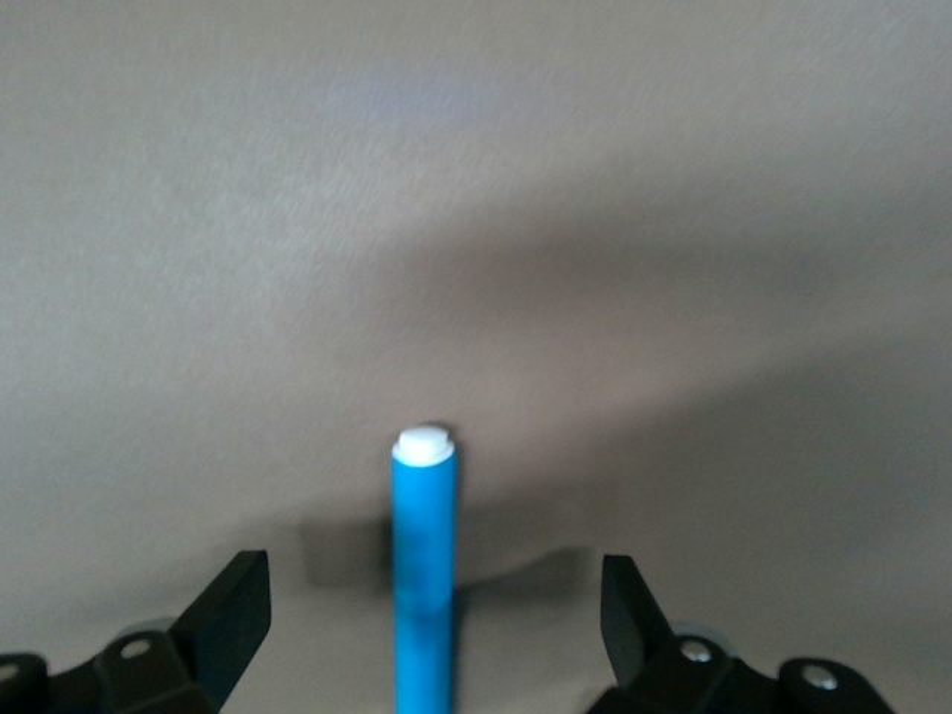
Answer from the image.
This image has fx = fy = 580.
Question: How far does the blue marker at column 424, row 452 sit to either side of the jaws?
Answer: left 3 mm

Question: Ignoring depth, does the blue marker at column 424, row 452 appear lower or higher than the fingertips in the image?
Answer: higher

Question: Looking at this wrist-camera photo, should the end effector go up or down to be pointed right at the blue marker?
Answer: up

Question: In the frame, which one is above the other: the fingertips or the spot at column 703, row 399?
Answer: the spot at column 703, row 399

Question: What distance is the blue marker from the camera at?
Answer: about 144 mm

